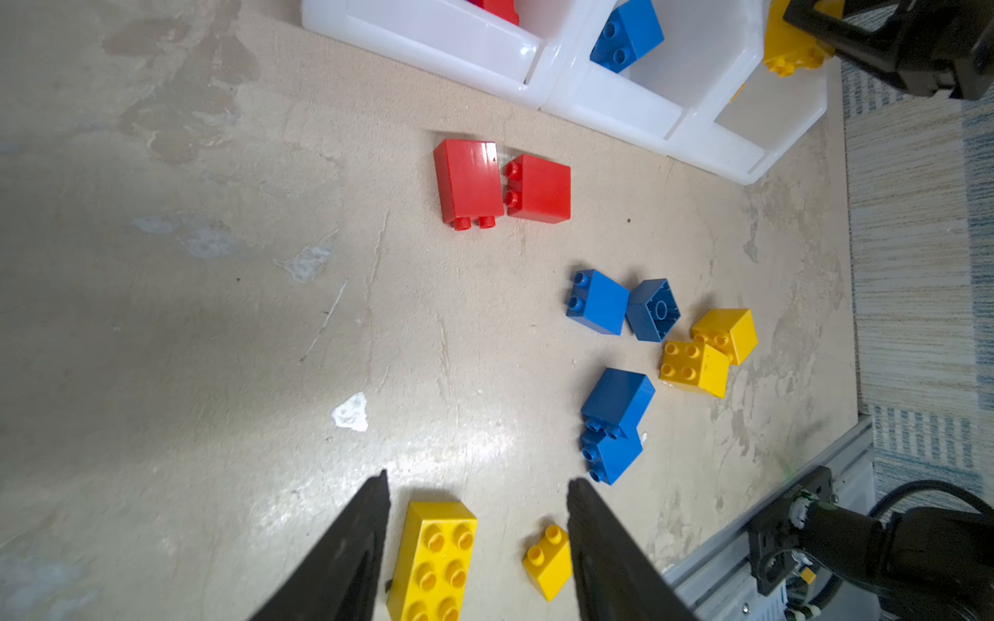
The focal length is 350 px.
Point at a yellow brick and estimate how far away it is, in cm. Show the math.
Pixel: (695, 365)
Edge pixels: (691, 391), (699, 344)
Apparent size = √((699 - 691)² + (391 - 344)²) = 48 px
Real size ≈ 3.5 cm
Distance from the camera = focal length × real size / apparent size = 350 × 3.5 / 48 = 25.5 cm
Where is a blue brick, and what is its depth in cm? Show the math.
Pixel: (598, 302)
Edge pixels: (591, 328), (604, 275)
Apparent size = √((604 - 591)² + (328 - 275)²) = 55 px
Real size ≈ 3.5 cm
Distance from the camera = focal length × real size / apparent size = 350 × 3.5 / 55 = 22.3 cm
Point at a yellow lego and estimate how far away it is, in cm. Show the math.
Pixel: (440, 527)
Edge pixels: (398, 556), (468, 569)
Apparent size = √((468 - 398)² + (569 - 556)²) = 71 px
Real size ≈ 3.5 cm
Distance from the camera = focal length × real size / apparent size = 350 × 3.5 / 71 = 17.3 cm
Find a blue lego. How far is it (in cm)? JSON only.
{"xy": [654, 313], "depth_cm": 25.4}
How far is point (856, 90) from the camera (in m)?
0.54
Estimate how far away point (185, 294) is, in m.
0.14
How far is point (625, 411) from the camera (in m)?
0.22
